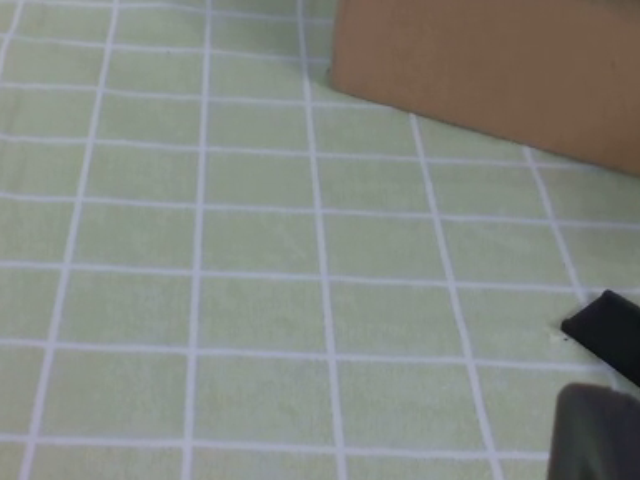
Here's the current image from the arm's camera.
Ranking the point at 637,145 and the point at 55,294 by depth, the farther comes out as the point at 637,145.
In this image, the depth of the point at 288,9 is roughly 53.5 cm.
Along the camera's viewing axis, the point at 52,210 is 39.5 cm out.
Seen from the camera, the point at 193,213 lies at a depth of 40.2 cm.
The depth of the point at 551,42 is 42.6 cm.
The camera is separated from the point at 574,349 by 36.6 cm.
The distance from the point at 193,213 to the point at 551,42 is 16.3 cm.
